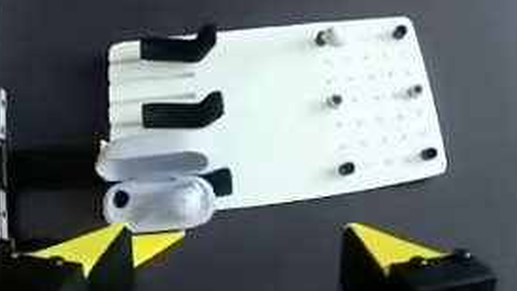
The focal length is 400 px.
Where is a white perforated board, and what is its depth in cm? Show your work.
Position in the image: (283, 140)
Edges: (265, 29), (283, 200)
Size in the image = sqrt((283 - 265)**2 + (200 - 29)**2) = 172 px
Physical size ~ 15.4 cm
Depth = focal length * physical size / size in the image = 400 * 15.4 / 172 = 35.8 cm
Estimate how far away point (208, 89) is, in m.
0.348
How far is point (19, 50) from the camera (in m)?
0.365
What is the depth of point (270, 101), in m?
0.346
